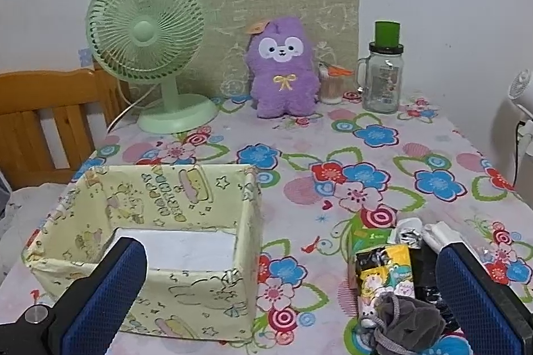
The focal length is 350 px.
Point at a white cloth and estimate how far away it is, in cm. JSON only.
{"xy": [28, 206], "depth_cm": 57.9}
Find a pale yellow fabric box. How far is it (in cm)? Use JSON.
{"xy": [186, 304], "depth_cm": 24.2}
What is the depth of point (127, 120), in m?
0.715
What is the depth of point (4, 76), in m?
0.701
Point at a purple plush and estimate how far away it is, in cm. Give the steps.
Location: (278, 57)
Edges: (252, 73), (313, 63)
Span in pixels = sqrt((313 - 252)^2 + (73 - 63)^2) = 62 px
Physical span: about 12.7 cm
Depth = focal length * physical span / span in pixels = 350 * 12.7 / 62 = 71.7 cm
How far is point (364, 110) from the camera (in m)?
0.729
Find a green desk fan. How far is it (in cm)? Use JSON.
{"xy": [144, 16], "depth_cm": 51.0}
